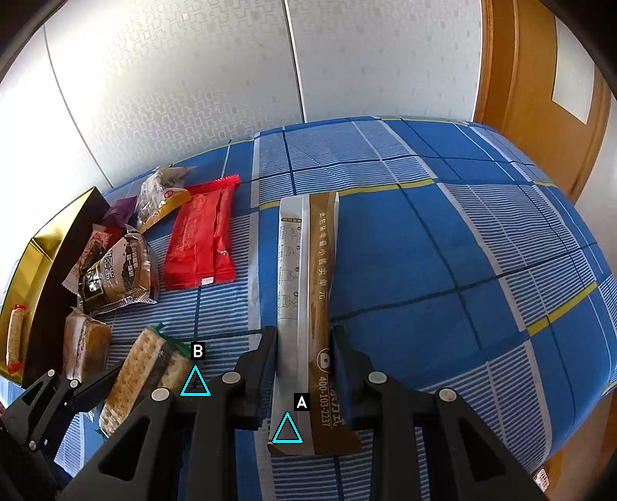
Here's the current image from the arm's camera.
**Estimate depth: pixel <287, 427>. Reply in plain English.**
Looks like 9.3 cm.

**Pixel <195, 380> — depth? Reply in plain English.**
12.1 cm from the camera.

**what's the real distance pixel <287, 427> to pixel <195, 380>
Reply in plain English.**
Somewhere around 6.4 cm.

